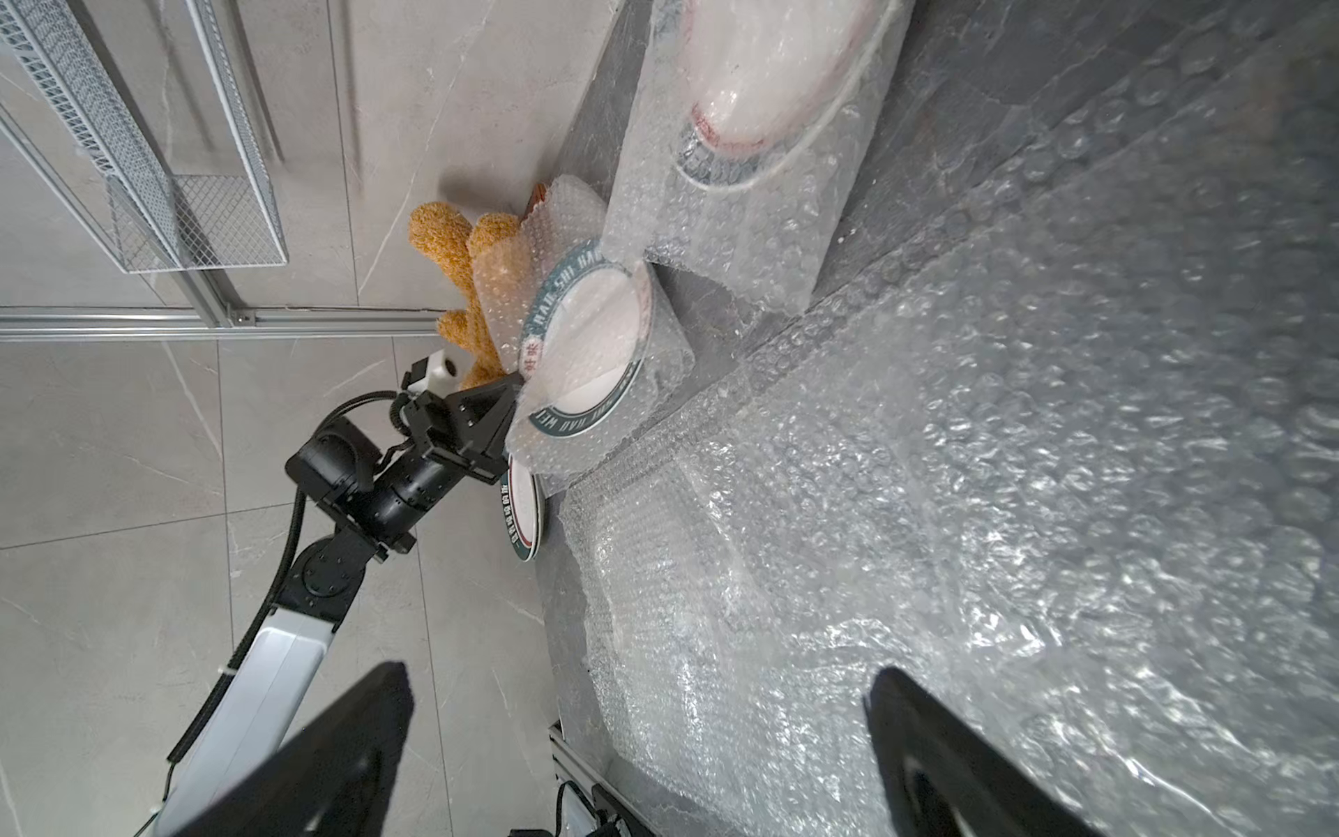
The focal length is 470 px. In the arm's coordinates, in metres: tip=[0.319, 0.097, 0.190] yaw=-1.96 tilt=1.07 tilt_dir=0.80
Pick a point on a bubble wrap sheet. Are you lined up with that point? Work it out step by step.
Bubble wrap sheet: pixel (1006, 486)
Where the gripper would land if lowered vertically: (1041, 529)
Offset right in the picture ≈ -0.013 m
Offset up in the picture ≈ 0.013 m
Picture right, in the arm's axes = (cos(yaw), sin(yaw)) = (cos(-1.96), sin(-1.96)) = (-0.379, -0.925)
Picture up, in the arm's axes = (-sin(yaw), cos(yaw)) = (0.925, -0.379)
Move = offset right * picture right + offset up * picture up = -0.013 * (-0.379, -0.925) + 0.013 * (0.925, -0.379) = (0.017, 0.007) m
Goal = tip + move = (0.319, 0.097) + (0.017, 0.007) = (0.336, 0.104) m
Distance to move = sqrt(0.017^2 + 0.007^2) = 0.018 m
Lined up (within 0.02 m)? 0.018 < 0.02, so yes
